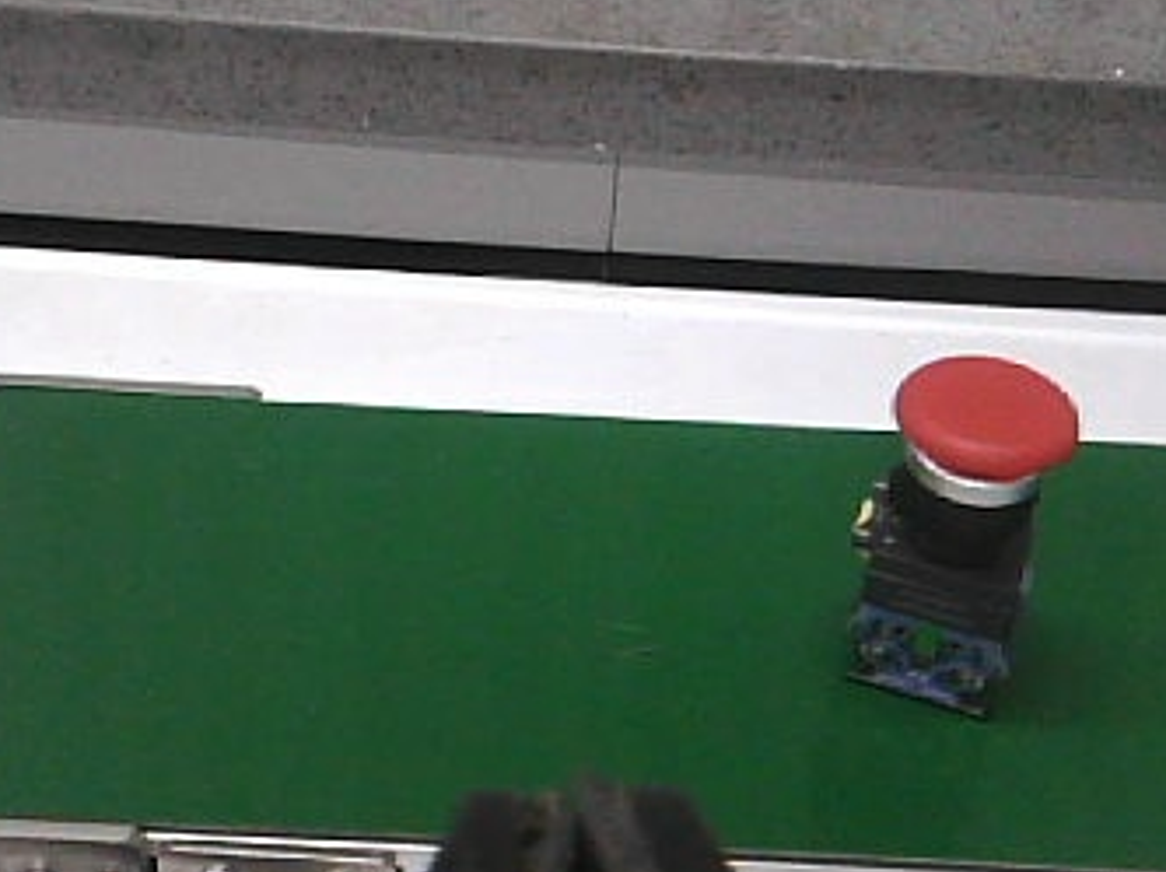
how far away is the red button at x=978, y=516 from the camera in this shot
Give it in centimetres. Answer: roughly 36.4 cm
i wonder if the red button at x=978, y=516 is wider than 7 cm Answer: no
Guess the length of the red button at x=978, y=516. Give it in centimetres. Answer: roughly 7.8 cm
